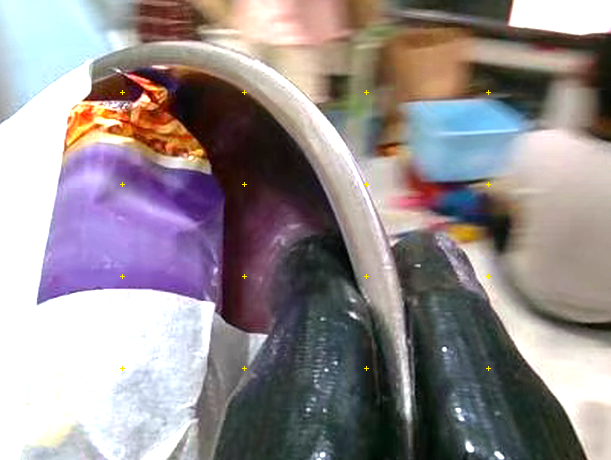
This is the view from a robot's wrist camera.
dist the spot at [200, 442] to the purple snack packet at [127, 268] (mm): 31
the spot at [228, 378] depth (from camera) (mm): 105
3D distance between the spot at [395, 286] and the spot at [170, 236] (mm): 52
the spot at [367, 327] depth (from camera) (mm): 69
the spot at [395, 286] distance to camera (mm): 75
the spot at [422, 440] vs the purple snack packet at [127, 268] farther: purple snack packet at [127, 268]
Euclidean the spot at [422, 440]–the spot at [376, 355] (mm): 10
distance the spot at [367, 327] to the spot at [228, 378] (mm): 44
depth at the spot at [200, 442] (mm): 96
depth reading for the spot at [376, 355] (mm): 68
